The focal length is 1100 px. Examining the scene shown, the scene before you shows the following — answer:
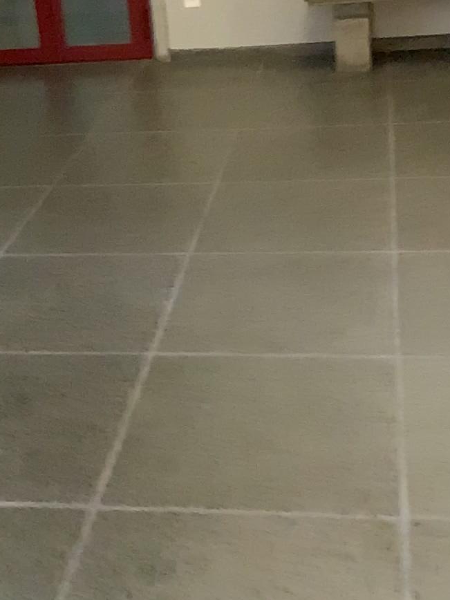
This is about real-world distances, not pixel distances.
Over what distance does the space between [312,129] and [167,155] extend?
0.65 meters

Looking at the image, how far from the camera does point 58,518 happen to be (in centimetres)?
254

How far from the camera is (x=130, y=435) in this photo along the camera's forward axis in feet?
9.22

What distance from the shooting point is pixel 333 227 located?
150 inches

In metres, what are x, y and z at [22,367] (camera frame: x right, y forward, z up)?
(-0.57, 3.14, -0.19)

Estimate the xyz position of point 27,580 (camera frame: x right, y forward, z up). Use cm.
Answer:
(-41, 237, -58)

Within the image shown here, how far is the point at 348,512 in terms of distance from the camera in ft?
8.11

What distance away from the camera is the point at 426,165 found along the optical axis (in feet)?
13.9

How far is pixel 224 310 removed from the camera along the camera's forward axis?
335 cm

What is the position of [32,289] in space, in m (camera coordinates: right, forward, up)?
(-0.62, 3.57, 0.03)

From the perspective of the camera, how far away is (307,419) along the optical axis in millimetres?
2809

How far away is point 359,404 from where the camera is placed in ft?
9.36

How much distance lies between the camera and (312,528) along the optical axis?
7.99 ft
